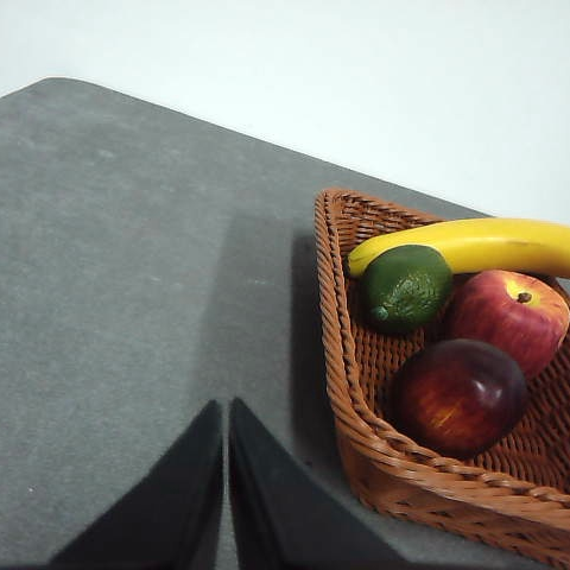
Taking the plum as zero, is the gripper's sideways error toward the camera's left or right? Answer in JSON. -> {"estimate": "left"}
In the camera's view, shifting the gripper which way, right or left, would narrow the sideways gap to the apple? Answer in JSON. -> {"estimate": "right"}
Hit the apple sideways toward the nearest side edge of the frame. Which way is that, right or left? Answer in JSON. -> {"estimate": "right"}
